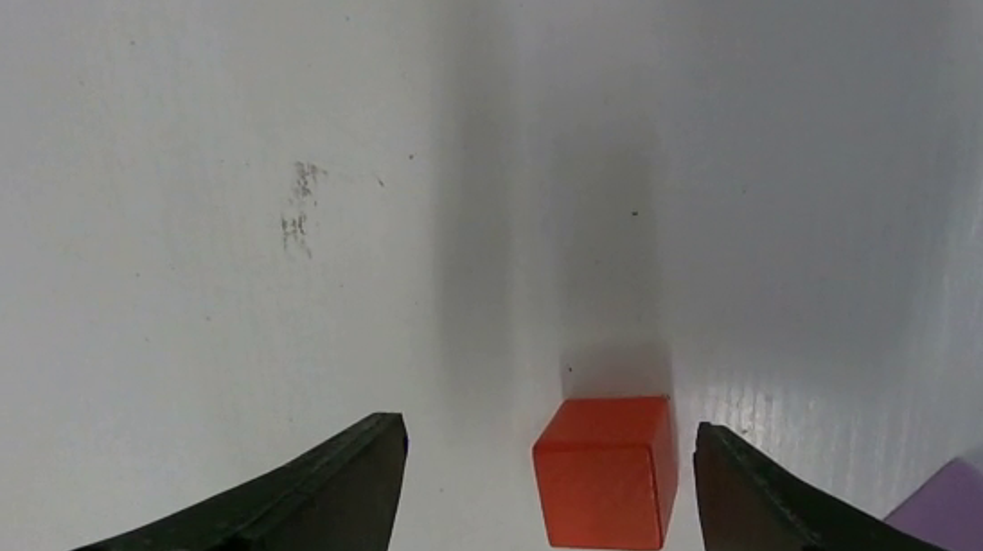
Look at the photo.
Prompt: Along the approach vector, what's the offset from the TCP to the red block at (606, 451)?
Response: Around 0.6 cm to go.

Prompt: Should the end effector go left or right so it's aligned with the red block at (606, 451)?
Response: Right, no doubt.

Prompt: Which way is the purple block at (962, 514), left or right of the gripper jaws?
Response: Right, no doubt.

